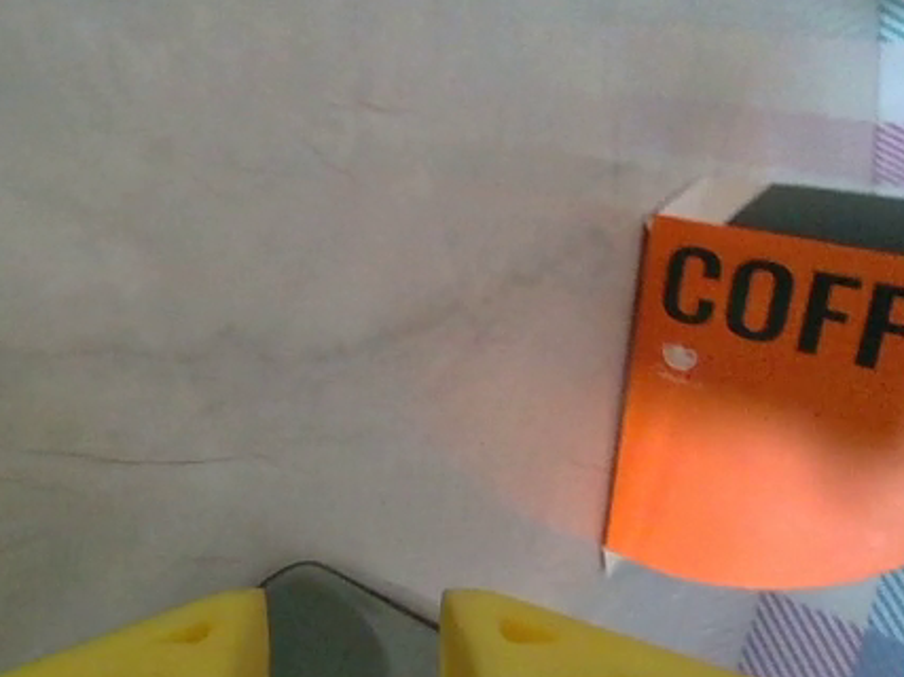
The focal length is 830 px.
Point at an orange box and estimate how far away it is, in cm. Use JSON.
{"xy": [833, 358], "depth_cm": 20.9}
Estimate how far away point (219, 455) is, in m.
0.115
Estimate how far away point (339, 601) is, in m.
0.138
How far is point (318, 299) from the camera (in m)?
0.124
